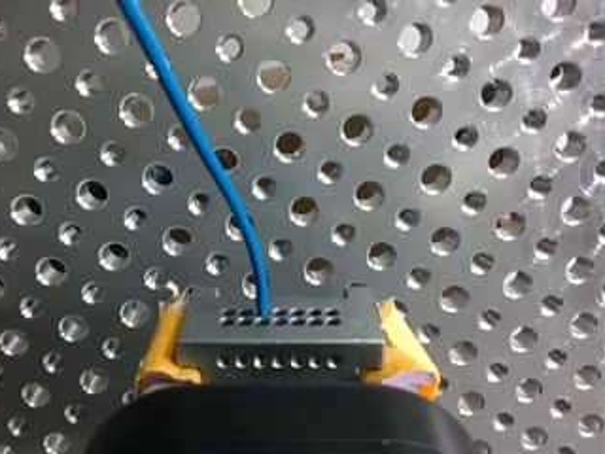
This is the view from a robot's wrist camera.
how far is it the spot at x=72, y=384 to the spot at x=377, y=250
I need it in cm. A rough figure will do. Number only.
11
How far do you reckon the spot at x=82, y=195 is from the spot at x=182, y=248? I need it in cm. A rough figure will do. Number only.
3
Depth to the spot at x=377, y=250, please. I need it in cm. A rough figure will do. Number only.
19
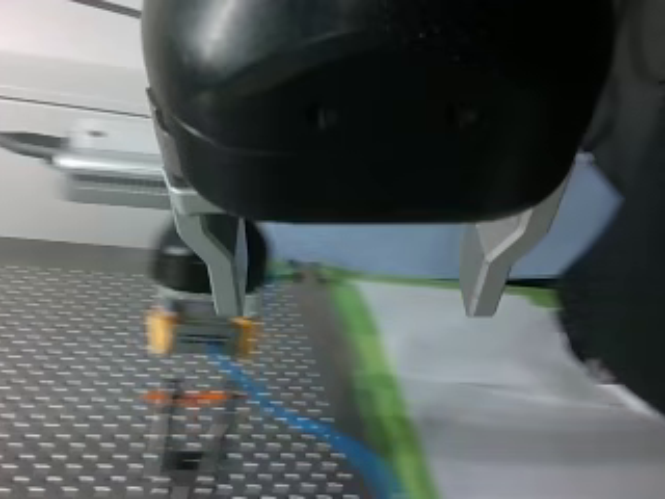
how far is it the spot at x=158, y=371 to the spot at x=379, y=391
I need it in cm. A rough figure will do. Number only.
19
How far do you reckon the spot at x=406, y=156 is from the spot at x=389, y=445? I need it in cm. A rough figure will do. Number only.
45
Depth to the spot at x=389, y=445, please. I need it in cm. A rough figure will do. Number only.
50
